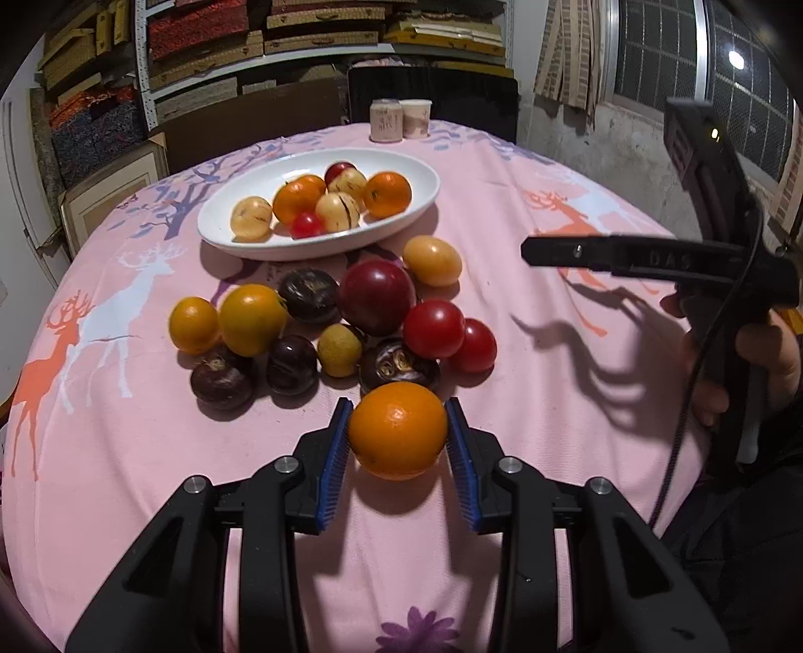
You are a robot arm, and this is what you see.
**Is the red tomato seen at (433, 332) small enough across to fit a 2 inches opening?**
yes

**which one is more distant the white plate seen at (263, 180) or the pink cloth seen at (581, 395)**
the white plate

